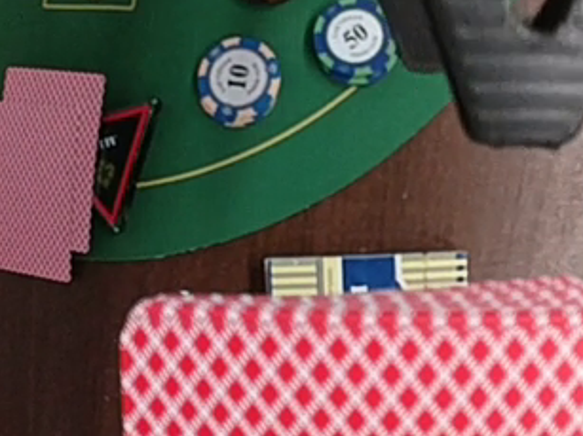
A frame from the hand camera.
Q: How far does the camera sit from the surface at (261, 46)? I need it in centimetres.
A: 29.8
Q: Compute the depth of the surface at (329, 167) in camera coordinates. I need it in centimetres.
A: 30.3
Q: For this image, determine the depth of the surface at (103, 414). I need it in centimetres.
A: 31.7
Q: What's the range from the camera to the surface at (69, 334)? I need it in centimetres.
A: 31.9
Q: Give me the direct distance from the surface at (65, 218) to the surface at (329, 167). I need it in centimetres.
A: 13.5
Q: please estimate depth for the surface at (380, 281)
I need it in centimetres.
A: 28.3
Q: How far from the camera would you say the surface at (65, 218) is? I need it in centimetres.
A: 30.9
